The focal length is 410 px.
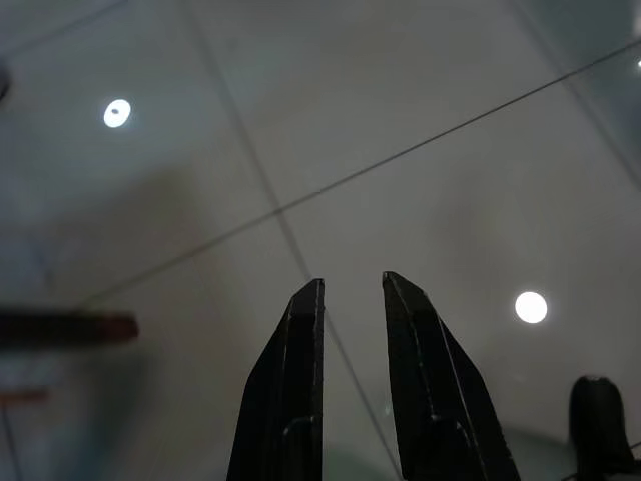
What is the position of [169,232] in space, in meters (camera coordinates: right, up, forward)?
(-0.306, 0.013, 0.812)

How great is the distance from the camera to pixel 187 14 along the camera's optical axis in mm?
897

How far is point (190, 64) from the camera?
86.7cm

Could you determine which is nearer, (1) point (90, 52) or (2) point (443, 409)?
(2) point (443, 409)

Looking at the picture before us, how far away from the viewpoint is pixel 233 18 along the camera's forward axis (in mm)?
881

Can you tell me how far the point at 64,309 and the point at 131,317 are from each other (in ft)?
0.460

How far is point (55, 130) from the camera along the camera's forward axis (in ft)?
2.850

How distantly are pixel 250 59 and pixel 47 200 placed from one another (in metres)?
0.514

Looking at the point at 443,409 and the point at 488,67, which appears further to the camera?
the point at 488,67

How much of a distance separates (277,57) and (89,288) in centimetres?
60.6

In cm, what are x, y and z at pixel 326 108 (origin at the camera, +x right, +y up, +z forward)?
(0.4, 26.3, 82.1)

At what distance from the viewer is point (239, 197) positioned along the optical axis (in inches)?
31.59

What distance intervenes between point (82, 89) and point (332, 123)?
1.811ft

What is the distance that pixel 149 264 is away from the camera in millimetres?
806

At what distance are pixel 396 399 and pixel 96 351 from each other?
2.857ft

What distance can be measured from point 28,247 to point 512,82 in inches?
40.44

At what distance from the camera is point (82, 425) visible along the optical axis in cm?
79.1

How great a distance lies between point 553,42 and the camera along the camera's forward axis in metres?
0.819

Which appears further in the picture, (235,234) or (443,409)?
(235,234)

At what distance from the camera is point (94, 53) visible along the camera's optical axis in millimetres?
890

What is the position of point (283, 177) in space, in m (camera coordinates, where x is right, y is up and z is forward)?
(-0.078, 0.120, 0.798)
